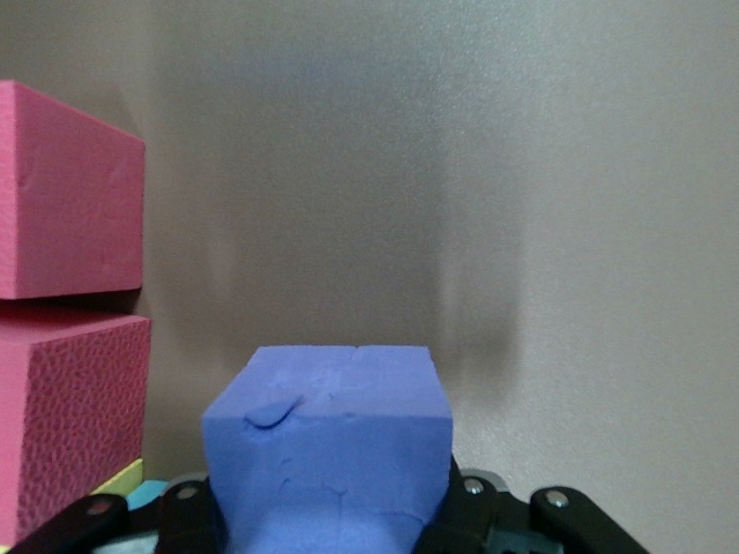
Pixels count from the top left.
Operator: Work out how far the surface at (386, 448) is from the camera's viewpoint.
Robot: 107 mm
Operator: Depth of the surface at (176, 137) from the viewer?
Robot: 180 mm
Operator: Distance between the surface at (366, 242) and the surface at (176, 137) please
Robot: 89 mm
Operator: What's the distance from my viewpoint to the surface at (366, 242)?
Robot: 174 mm
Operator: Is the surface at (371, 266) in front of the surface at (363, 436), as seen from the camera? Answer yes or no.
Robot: no
